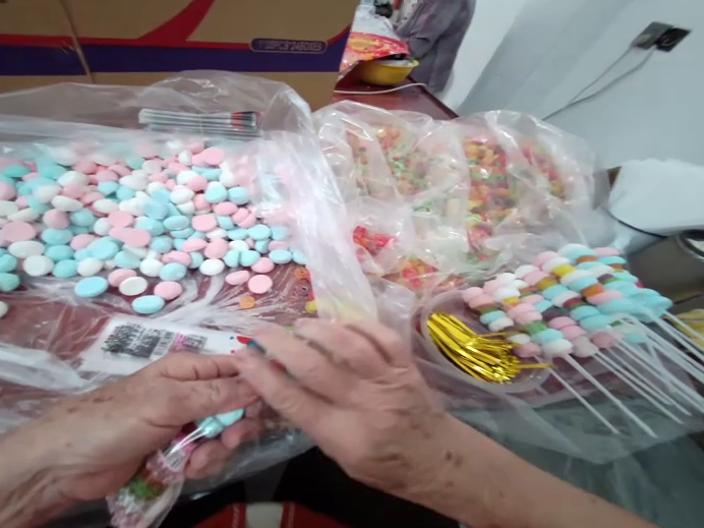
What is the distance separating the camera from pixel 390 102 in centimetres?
87.5

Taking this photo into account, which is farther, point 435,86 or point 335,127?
point 435,86

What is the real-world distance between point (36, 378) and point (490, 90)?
223.6 cm

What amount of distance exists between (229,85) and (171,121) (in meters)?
0.10

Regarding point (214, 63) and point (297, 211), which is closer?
point (297, 211)

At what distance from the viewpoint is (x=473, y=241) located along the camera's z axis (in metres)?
0.45

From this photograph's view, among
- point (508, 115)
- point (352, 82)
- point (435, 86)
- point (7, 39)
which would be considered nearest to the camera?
point (7, 39)

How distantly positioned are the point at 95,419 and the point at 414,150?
0.55 m

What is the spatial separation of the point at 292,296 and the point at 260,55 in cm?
49.6

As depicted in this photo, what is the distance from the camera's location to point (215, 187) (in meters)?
0.34

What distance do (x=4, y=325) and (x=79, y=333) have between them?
70 millimetres

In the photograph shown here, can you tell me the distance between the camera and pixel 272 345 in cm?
18.5

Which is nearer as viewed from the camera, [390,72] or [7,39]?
[7,39]

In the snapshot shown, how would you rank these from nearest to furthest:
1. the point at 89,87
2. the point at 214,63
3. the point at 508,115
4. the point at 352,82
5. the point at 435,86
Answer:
the point at 89,87
the point at 214,63
the point at 508,115
the point at 352,82
the point at 435,86

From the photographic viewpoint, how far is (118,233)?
0.979 feet

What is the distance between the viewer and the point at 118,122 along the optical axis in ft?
1.23

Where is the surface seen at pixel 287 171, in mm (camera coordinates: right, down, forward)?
(-73, -139, 341)

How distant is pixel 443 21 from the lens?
1.27 m

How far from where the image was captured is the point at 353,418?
0.17 m

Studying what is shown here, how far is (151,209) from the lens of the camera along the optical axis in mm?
300

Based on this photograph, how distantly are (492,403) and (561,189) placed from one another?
1.359 feet

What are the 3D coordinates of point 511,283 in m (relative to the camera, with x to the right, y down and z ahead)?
(0.175, 0.027, 0.395)

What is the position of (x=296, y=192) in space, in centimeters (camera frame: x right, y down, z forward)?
(-6.0, -10.1, 32.7)
